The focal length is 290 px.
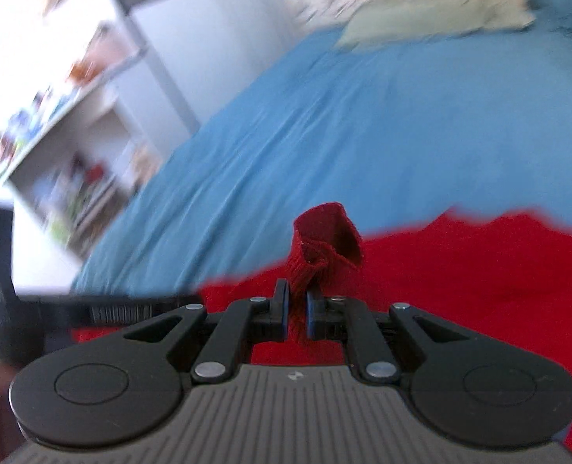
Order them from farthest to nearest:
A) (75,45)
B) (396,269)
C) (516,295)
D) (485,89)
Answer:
(75,45)
(485,89)
(396,269)
(516,295)

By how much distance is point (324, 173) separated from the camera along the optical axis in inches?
14.20

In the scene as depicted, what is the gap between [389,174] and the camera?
311 millimetres

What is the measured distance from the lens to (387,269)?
20.8 cm

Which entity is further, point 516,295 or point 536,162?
point 536,162

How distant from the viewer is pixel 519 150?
24.5 cm

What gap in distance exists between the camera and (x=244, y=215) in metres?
0.369

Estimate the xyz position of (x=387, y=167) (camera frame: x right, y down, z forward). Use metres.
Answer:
(0.118, -0.075, 0.321)

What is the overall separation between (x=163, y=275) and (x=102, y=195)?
0.791 meters

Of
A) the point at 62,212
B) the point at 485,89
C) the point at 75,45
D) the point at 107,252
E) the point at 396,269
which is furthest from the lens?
the point at 62,212

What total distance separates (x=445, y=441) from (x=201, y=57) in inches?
42.81

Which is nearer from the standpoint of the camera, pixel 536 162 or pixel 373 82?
pixel 536 162

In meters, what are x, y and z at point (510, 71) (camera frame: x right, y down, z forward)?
(0.415, -0.296, 0.355)

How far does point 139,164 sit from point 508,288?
0.961m

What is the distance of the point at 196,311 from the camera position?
8.7 cm

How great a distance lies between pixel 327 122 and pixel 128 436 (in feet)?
1.582

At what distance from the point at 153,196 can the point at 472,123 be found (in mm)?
539

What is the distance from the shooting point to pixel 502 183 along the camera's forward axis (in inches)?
9.09

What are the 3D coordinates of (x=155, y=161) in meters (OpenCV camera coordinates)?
(-0.374, -0.198, 0.755)

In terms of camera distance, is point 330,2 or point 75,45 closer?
point 75,45

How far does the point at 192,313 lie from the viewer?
0.086 meters

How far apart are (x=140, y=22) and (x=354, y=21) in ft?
2.256

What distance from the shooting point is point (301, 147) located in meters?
0.429
